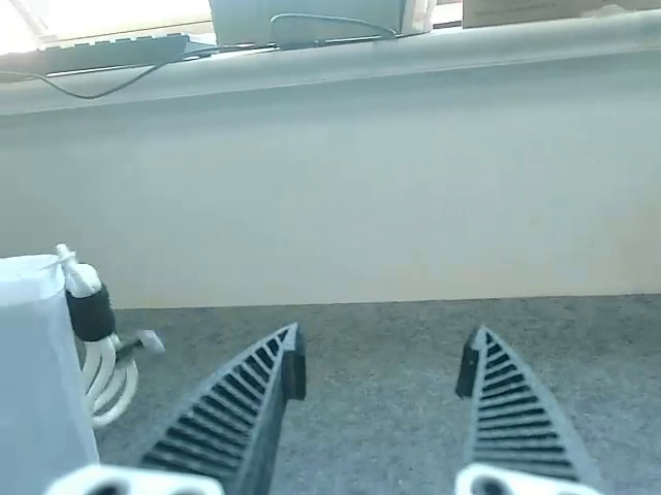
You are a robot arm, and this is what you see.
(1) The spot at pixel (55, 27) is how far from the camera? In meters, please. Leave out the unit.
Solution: 0.892
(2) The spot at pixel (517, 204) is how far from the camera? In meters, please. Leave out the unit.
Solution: 0.472
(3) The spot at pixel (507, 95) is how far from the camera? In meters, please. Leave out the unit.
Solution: 0.426
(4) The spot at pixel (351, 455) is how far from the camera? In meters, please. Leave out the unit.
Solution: 0.332
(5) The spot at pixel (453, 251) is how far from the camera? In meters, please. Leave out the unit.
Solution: 0.499
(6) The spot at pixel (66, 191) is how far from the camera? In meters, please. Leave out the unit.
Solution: 0.517
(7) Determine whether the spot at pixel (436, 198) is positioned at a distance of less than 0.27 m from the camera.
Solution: no
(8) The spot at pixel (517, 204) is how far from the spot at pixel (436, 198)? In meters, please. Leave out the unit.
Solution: 0.082
